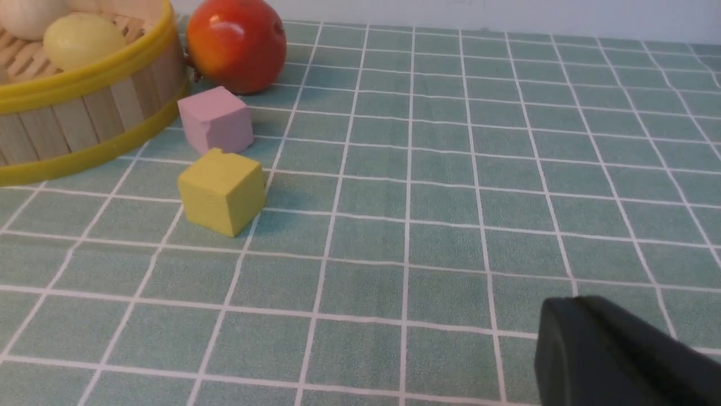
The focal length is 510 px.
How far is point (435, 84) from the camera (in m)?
0.461
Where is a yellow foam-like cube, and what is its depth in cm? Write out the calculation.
Pixel: (221, 184)
Edge pixels: (180, 175), (263, 206)
Apparent span = √((263 - 180)² + (206 - 175)²) = 89 px
Actual span ≈ 5.3 cm
Distance from the camera = focal length · actual span / apparent span = 510 · 5.3 / 89 = 30.4 cm
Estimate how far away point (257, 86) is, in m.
0.417
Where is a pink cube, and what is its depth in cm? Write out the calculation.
Pixel: (214, 111)
Edge pixels: (184, 131), (250, 113)
Apparent span = √((250 - 184)² + (131 - 113)²) = 68 px
Actual span ≈ 4.9 cm
Distance from the camera = focal length · actual span / apparent span = 510 · 4.9 / 68 = 36.8 cm
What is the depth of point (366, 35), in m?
0.527
